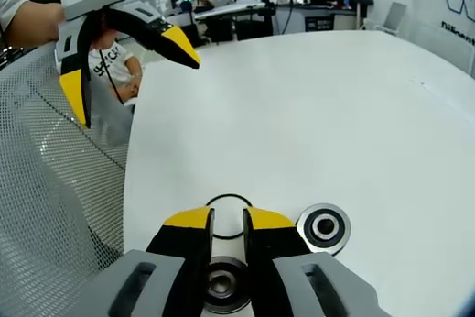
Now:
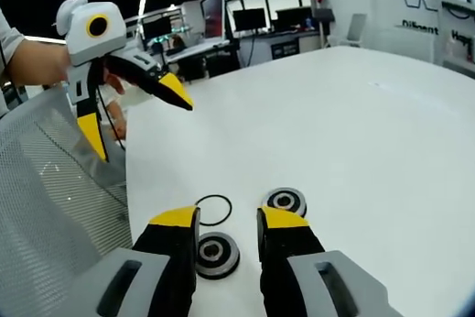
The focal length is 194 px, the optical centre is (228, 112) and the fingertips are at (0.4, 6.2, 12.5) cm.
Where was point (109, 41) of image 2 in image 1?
out of view
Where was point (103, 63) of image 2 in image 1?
[101, 17]
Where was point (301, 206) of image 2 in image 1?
[345, 234]
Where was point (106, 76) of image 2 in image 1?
[103, 31]
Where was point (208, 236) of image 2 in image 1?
[220, 261]
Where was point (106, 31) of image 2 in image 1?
out of view
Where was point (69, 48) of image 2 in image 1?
[62, 0]
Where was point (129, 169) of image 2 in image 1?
[133, 133]
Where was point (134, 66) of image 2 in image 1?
[136, 19]
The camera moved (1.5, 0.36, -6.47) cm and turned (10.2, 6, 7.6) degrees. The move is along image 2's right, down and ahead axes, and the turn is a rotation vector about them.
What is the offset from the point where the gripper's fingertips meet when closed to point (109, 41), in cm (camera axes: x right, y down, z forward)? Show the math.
Match in image 1: out of view, so can't triangulate
Estimated depth ≈ 18.5 cm
Right of the camera ≈ -13.9 cm
Down from the camera ≈ -8.3 cm
Offset = (right, down, depth) - fingertips = (-13.9, -8.3, 18.5) - (0.4, 6.2, 12.5) = (-14.3, -14.5, 6.0) cm
Would the fingertips close on that exact spot? no
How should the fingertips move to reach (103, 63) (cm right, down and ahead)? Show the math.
Match in image 1: (101, 17)
Lens distortion: too large to triangulate
Estimated depth ≈ 20.7 cm
Right of the camera ≈ -16.0 cm
Down from the camera ≈ -6.3 cm
Offset = (right, down, depth) - fingertips = (-16.0, -6.3, 20.7) - (0.4, 6.2, 12.5) = (-16.4, -12.5, 8.2) cm
Would the fingertips close on that exact spot? no
